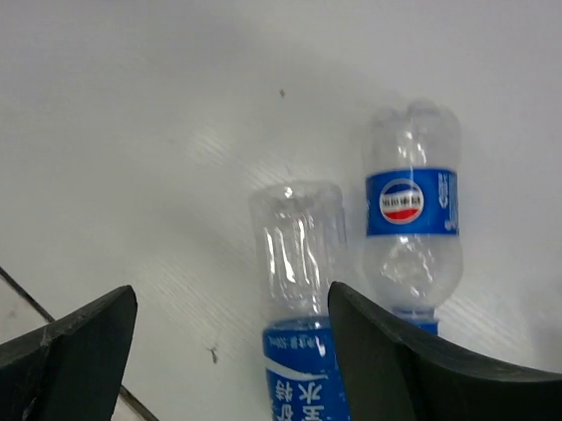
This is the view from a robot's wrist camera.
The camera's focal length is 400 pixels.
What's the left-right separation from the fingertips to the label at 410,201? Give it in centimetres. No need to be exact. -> Looks like 11 centimetres to the right.
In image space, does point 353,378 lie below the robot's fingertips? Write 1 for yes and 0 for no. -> 1.
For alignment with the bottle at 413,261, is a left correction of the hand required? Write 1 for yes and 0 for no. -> 0
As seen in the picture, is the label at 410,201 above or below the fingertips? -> The label at 410,201 appears above the fingertips in the picture.
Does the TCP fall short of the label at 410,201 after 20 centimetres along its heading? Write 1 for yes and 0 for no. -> 0
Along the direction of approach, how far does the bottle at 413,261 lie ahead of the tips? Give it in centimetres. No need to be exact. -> Estimated 6 centimetres.
